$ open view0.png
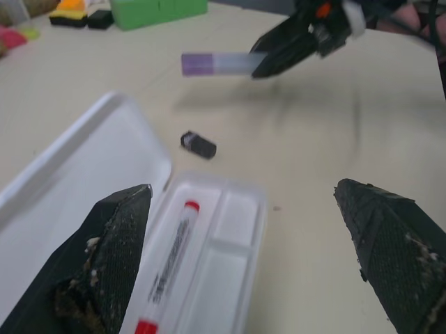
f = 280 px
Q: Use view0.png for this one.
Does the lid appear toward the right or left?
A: left
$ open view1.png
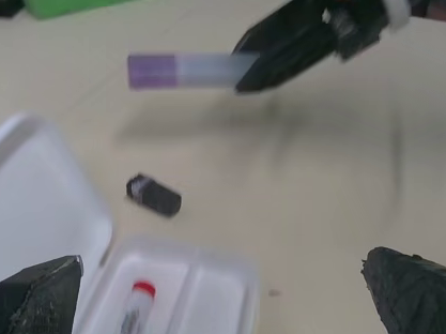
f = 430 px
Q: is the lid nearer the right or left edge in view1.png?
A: left
